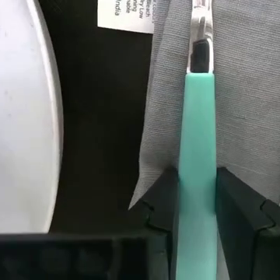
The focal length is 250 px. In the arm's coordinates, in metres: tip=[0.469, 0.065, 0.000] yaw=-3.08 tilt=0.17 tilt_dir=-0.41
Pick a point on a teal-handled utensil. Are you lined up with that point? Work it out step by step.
Teal-handled utensil: at (196, 156)
Where the gripper would land: (202, 181)
Offset right in the picture ~ -0.001 m
Offset up in the picture ~ 0.016 m
Picture right, in the arm's axes = (cos(yaw), sin(yaw)) = (cos(-3.08), sin(-3.08)) = (-0.998, -0.062)
Picture up, in the arm's axes = (-sin(yaw), cos(yaw)) = (0.062, -0.998)
Move = offset right * picture right + offset up * picture up = -0.001 * (-0.998, -0.062) + 0.016 * (0.062, -0.998) = (0.002, -0.016) m
Target = tip + move = (0.469, 0.065) + (0.002, -0.016) = (0.471, 0.049) m
Length of the move = sqrt(0.002**2 + (-0.016)**2) = 0.016 m
Lined up (within 0.02 m)? 0.016 < 0.02, so yes
